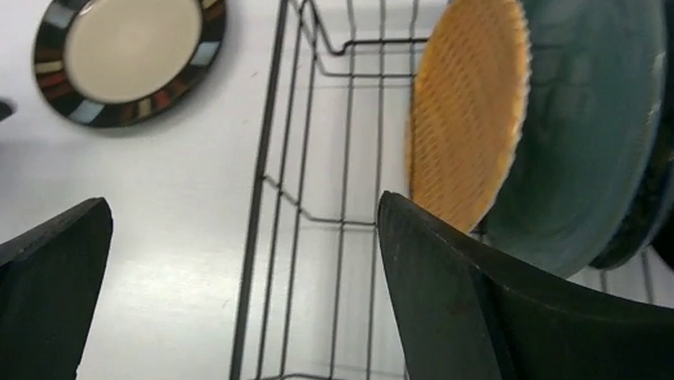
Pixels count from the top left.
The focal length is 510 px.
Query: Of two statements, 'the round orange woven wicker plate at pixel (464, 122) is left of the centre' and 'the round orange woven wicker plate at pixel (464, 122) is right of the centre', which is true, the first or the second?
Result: the second
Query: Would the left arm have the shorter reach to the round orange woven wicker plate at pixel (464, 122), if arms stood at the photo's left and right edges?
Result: no
